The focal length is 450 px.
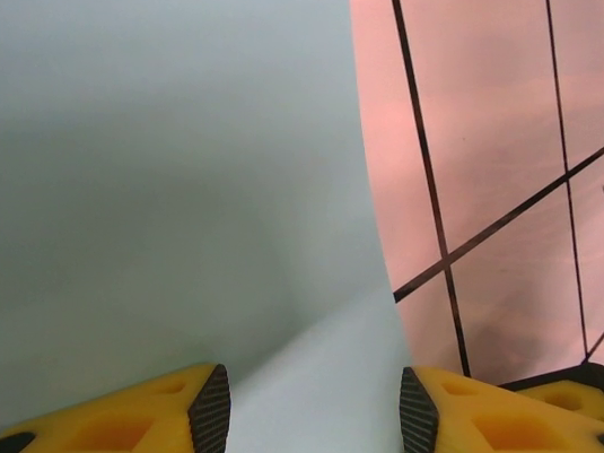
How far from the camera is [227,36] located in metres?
0.099

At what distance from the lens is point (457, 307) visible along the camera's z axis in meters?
0.158

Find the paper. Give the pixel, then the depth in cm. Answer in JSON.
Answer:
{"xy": [154, 175], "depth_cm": 9.1}

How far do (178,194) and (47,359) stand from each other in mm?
39

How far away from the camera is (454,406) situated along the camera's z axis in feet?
0.233

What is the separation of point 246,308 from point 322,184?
3.7cm

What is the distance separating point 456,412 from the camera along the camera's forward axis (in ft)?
0.227

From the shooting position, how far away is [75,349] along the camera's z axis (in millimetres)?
84

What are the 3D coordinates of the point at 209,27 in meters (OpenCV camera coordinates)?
(-0.020, -0.043, 0.096)

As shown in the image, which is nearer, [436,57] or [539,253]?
[436,57]

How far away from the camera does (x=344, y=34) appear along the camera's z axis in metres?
0.119

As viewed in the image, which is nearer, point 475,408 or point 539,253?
point 475,408

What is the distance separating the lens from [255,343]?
10.8cm

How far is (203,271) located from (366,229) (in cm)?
5.1

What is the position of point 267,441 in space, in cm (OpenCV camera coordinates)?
(-0.9, 5.4, 11.1)

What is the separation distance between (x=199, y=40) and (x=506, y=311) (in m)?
0.153

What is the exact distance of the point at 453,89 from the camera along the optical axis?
150 mm
